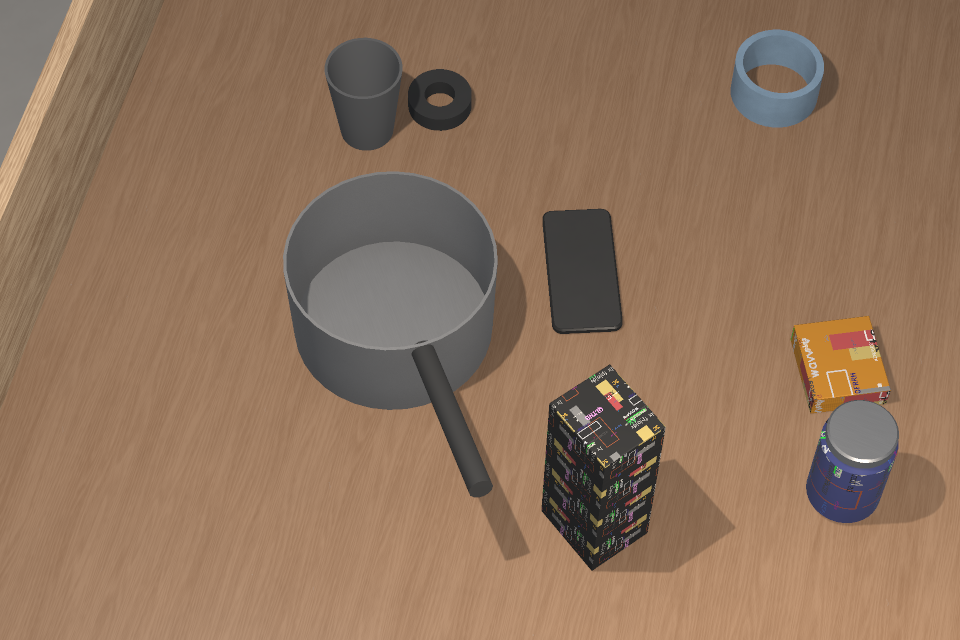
- From where the camera stands, is the jar at (852, 461) or the cup at (364, 90) closer?
A. the jar
B. the cup
- A.
- What distance separates the spot at (51, 133) from the camera?
A. 4.49 m
B. 2.01 m
C. 3.01 m
D. 6.72 m
- B.
- in the picture how much farther away the spot at (748, 75) is than the box at (601, 466)
A. 0.47 m
B. 0.98 m
C. 0.23 m
- A.
- Depth reading at the spot at (242, 226)?
A. 2.14 m
B. 1.43 m
C. 3.19 m
D. 4.77 m
- A.
- Measure the straight-line distance from the jar at (852, 461) to the cup at (364, 90).
A. 0.43 m
B. 0.66 m
- B.
- How far do you reckon the box at (601, 466) is from the spot at (443, 375)?
A. 0.20 m
B. 0.10 m
- A.
